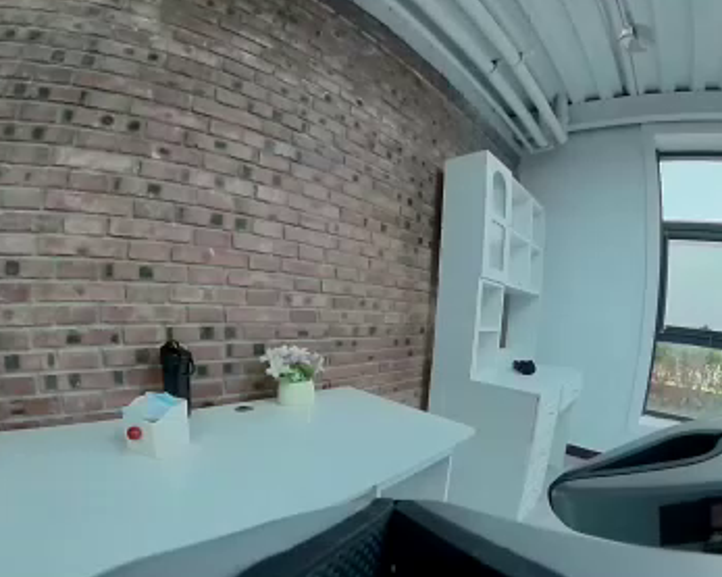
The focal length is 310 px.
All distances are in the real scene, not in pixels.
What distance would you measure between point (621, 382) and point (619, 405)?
0.172 metres

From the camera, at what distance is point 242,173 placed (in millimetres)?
986

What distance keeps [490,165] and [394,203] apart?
1.708ft

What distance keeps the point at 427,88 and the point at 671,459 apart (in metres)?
1.955

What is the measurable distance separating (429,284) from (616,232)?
61.05 inches

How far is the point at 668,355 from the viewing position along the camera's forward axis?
1.744 m

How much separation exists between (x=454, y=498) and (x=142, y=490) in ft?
4.908

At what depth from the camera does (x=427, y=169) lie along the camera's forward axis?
64.18 inches

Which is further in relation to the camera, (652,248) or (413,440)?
(652,248)

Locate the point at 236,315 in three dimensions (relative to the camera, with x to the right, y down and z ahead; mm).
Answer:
(-399, 78, 974)

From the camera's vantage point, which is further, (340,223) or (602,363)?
(602,363)

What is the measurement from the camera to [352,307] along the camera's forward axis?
51.06 inches

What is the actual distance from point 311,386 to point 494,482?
1031 millimetres

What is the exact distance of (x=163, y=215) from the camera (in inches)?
32.69

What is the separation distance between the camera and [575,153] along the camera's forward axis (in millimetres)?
2133

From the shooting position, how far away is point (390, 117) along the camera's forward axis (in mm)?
1434

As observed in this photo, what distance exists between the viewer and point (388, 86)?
4.681 feet

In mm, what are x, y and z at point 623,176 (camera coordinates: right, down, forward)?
(1889, -924, 1891)

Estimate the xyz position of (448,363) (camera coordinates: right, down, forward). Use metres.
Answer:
(0.437, 0.367, 1.491)

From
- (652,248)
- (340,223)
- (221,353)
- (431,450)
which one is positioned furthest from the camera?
(652,248)

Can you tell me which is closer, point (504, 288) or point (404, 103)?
point (404, 103)

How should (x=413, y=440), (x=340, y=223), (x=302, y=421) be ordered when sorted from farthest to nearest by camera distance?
(x=340, y=223) > (x=302, y=421) > (x=413, y=440)

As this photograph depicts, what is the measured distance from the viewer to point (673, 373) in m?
1.701
